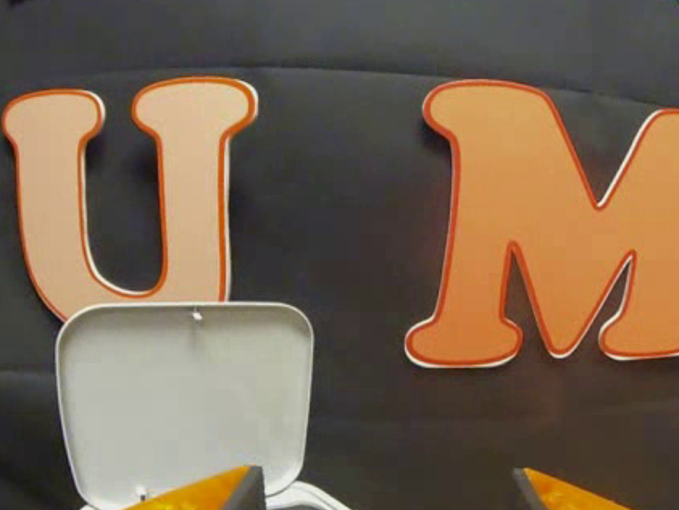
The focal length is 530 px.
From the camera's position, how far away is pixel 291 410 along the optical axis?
42.5 centimetres

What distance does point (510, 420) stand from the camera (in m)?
0.518

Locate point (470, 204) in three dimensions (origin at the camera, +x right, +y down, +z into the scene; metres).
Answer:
(0.124, -0.055, 0.478)

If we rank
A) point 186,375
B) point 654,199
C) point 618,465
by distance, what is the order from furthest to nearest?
point 618,465
point 654,199
point 186,375

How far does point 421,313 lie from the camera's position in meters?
0.498

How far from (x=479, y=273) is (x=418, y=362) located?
0.118 m

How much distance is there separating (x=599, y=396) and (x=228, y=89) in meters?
0.541

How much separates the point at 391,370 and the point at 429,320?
2.82 inches

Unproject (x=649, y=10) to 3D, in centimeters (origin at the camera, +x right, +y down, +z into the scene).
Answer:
(36.1, -32.9, 46.6)

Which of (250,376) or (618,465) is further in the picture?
(618,465)

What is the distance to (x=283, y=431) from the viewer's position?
0.423 m

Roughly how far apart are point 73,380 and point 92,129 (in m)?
0.308

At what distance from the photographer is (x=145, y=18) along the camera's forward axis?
0.485 meters

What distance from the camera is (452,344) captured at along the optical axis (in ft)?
1.637

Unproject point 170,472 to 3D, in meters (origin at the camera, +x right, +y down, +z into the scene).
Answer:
(-0.139, 0.196, 0.366)

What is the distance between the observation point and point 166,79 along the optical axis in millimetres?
482

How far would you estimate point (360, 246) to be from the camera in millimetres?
491

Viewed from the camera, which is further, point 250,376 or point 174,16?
point 174,16

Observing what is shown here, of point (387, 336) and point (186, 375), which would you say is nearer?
point (186, 375)

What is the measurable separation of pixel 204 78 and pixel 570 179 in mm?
381

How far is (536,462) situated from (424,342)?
9.12 inches

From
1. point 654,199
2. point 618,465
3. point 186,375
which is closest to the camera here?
point 186,375

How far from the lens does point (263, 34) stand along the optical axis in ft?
1.581
